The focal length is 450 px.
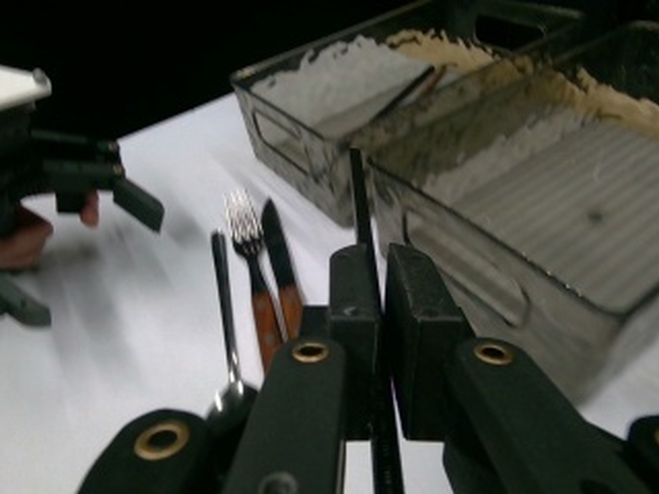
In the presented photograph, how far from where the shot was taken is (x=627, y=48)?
1.126ft

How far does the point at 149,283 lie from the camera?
1.060 ft

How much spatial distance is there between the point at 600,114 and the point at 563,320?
0.916ft

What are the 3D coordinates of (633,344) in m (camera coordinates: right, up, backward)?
(0.136, -0.044, -0.198)

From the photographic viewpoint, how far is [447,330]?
72 mm

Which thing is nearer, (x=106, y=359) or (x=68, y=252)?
(x=106, y=359)

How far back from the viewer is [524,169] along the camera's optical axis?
0.345 m

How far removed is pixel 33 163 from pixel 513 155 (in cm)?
33.3

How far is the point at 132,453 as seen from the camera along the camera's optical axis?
5.2 centimetres

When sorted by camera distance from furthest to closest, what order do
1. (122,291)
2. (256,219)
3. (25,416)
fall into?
(256,219)
(122,291)
(25,416)

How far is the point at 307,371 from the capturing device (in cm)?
6.4

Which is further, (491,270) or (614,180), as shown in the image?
(614,180)

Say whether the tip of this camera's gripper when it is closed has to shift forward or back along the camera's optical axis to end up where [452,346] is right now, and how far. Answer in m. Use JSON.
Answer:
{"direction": "back", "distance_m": 0.040}

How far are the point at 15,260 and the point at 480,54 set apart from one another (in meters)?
0.457

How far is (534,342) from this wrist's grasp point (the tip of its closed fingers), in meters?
0.131

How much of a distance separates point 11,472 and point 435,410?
10.21 inches

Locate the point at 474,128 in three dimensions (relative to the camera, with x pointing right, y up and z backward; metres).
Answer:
(0.097, 0.079, -0.298)

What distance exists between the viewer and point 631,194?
308mm

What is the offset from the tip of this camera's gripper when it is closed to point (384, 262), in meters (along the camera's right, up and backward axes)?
(0.027, -0.004, -0.184)

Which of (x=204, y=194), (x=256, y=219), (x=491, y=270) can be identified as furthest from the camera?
(x=204, y=194)

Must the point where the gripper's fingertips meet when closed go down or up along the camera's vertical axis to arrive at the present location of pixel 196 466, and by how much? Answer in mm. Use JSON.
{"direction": "down", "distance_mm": 18}

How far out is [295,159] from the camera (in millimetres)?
343

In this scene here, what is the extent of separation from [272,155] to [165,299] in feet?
0.486

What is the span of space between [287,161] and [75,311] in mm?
188

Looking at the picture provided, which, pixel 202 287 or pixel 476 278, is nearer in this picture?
pixel 476 278

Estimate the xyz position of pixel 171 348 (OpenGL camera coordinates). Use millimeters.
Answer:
(-97, -63, -276)

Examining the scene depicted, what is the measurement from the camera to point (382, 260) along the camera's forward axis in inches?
11.73
